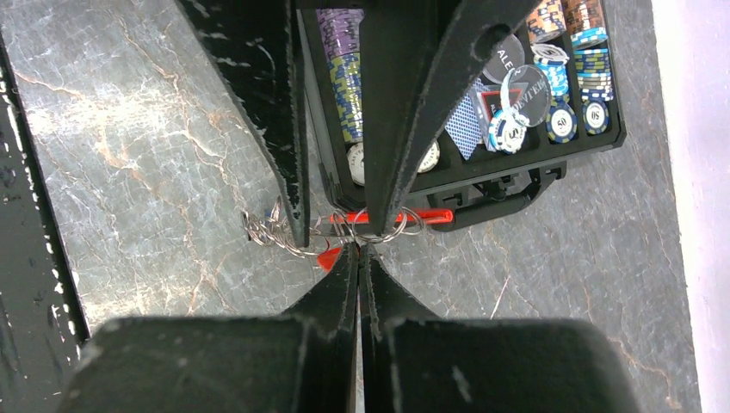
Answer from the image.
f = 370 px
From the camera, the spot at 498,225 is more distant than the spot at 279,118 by 337 millimetres.
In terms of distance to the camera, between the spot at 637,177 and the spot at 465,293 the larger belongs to the spot at 637,177.
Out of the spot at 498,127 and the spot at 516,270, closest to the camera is the spot at 498,127.
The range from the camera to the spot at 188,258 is 325 millimetres.
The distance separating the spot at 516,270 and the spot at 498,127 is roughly 178 millimetres.
